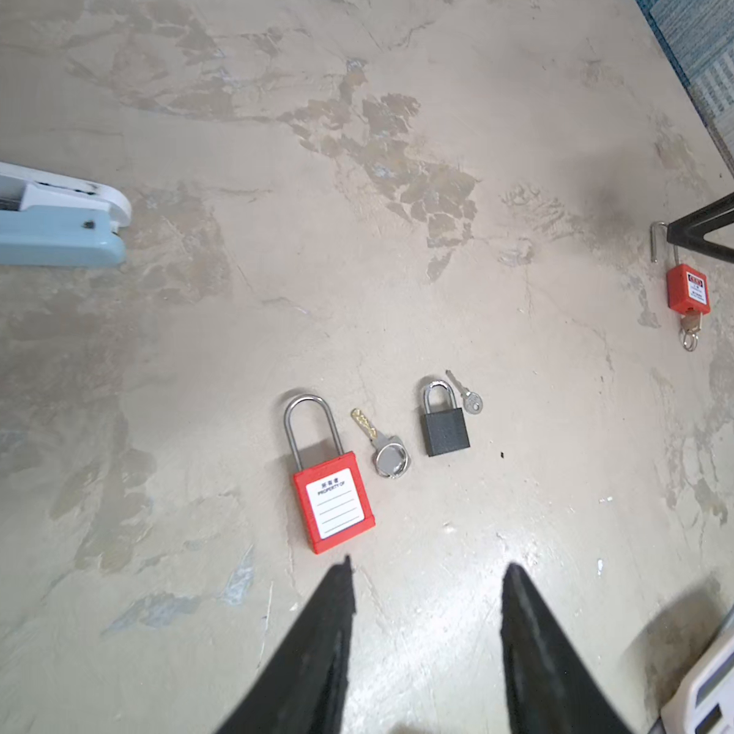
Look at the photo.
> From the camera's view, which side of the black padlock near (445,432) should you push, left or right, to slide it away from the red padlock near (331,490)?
left
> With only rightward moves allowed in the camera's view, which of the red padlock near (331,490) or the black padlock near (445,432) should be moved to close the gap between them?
the red padlock
